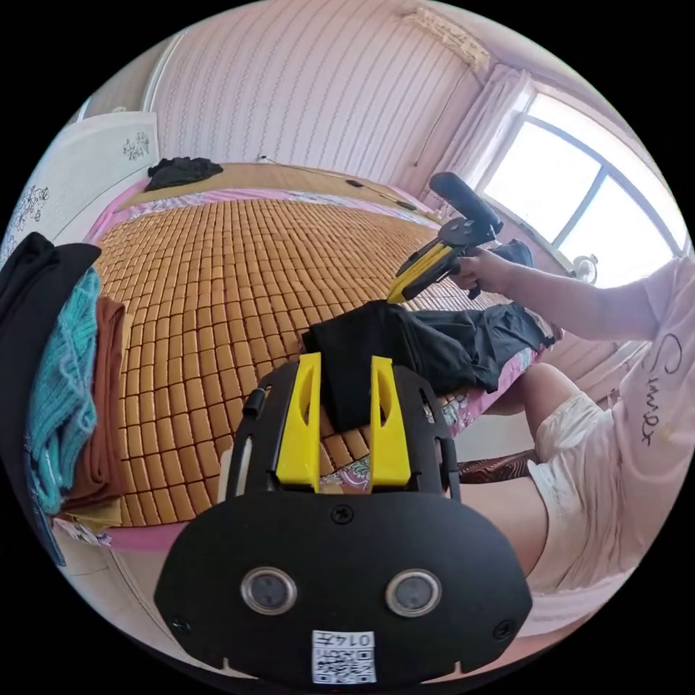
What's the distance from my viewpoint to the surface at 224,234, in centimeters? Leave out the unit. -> 38.8
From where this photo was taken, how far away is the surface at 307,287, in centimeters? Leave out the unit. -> 36.2
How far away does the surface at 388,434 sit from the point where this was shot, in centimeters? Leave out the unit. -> 7.4
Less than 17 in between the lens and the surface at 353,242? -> no
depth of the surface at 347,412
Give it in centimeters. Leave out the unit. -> 23.4
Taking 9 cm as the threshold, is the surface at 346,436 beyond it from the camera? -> yes
